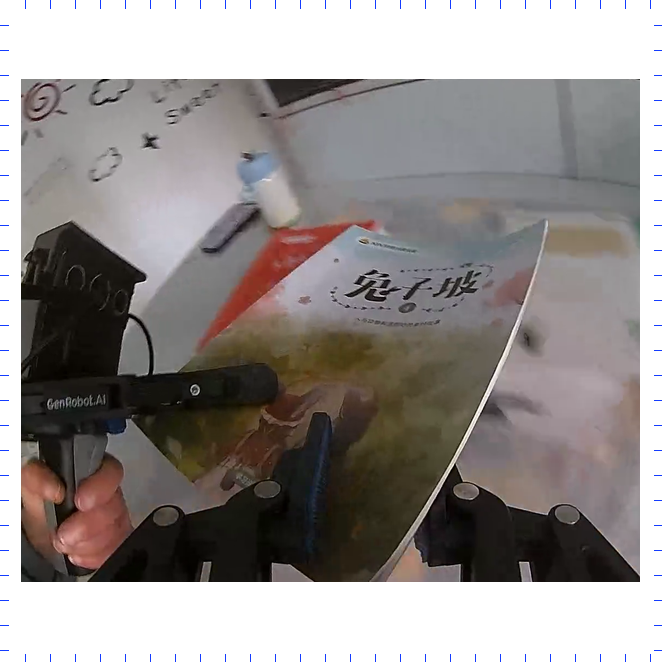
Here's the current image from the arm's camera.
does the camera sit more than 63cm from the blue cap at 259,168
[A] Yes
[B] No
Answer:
B
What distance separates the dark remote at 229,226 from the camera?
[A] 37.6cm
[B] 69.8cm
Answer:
B
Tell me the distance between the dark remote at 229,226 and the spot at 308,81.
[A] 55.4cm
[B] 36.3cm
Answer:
B
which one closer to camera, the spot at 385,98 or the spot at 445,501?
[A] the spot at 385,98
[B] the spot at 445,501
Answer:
B
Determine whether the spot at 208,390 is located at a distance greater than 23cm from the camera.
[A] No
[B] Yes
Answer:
A
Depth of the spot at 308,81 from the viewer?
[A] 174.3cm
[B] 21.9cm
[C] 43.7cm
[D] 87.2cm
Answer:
C
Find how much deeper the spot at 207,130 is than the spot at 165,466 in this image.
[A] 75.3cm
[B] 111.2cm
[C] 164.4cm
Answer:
B
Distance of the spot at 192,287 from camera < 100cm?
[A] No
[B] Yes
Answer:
B
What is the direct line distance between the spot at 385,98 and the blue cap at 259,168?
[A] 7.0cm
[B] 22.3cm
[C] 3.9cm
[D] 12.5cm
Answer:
B
